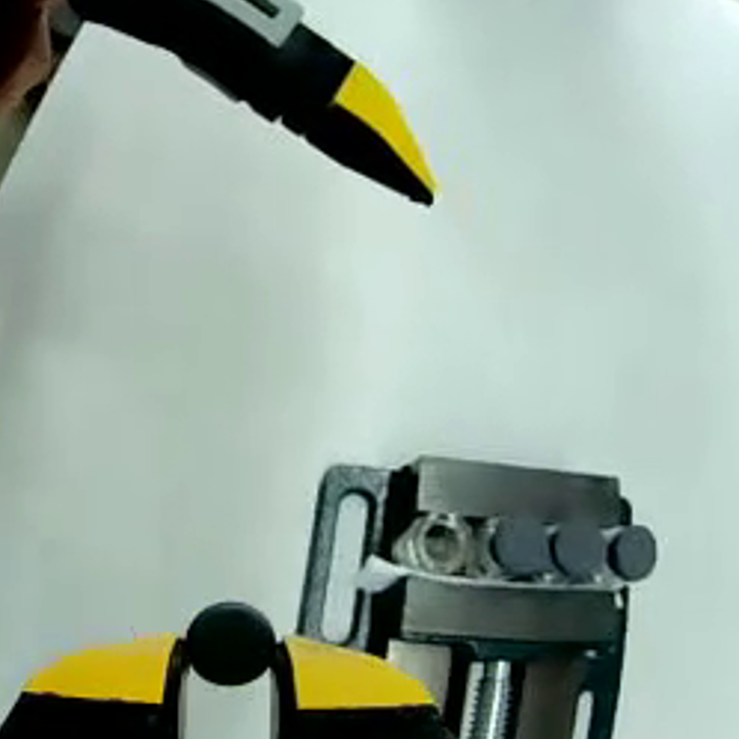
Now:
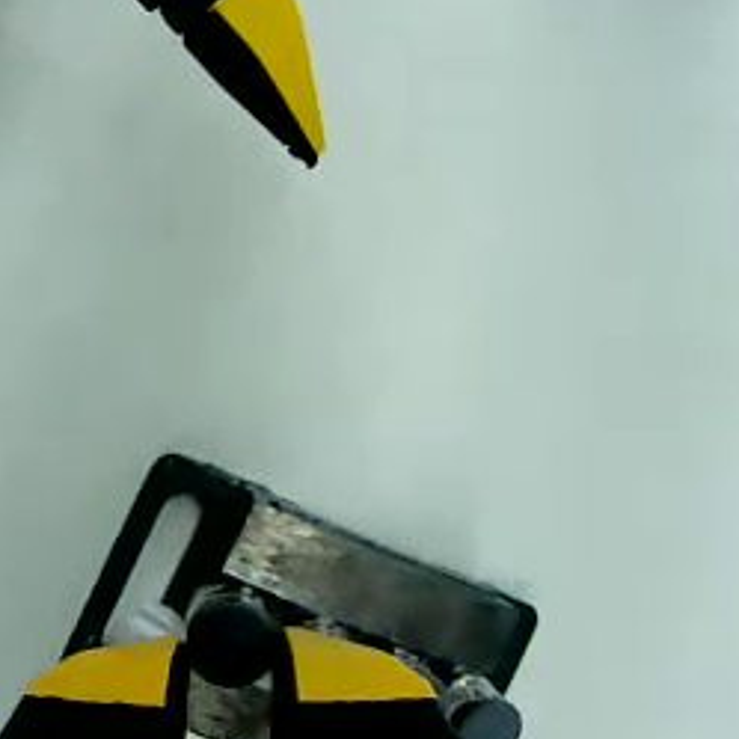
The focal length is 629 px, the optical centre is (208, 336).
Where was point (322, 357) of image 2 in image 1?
[413, 362]
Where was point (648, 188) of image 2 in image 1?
[589, 175]
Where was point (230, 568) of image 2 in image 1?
[421, 505]
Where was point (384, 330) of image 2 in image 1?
[447, 331]
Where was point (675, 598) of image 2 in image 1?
[725, 452]
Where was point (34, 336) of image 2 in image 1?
[198, 409]
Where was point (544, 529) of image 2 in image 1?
[610, 432]
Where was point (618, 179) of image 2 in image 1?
[566, 177]
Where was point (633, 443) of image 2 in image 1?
[647, 353]
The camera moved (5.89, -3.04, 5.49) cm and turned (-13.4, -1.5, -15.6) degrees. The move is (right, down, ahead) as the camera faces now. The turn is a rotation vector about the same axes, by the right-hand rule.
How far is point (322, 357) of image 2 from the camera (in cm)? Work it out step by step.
In image 1: (413, 362)
Lens distortion: too large to triangulate
Depth by eye ≈ 19.6 cm
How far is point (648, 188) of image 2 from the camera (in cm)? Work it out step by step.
In image 1: (589, 175)
Lens distortion: too large to triangulate
Depth by eye ≈ 21.3 cm
